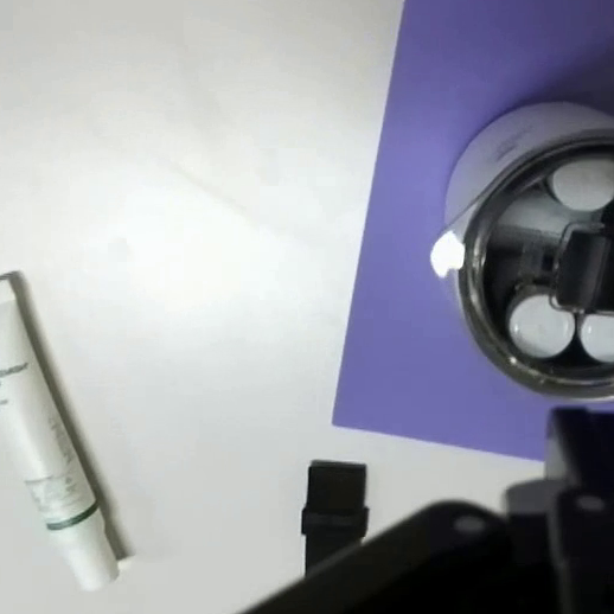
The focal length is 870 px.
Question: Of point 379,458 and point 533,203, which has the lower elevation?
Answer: point 379,458

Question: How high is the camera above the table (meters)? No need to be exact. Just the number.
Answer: 0.35

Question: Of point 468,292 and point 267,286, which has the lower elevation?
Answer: point 267,286

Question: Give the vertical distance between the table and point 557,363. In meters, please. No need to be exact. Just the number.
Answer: 0.09

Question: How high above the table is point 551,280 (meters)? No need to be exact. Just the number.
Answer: 0.09

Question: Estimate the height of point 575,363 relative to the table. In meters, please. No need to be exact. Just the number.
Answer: 0.09

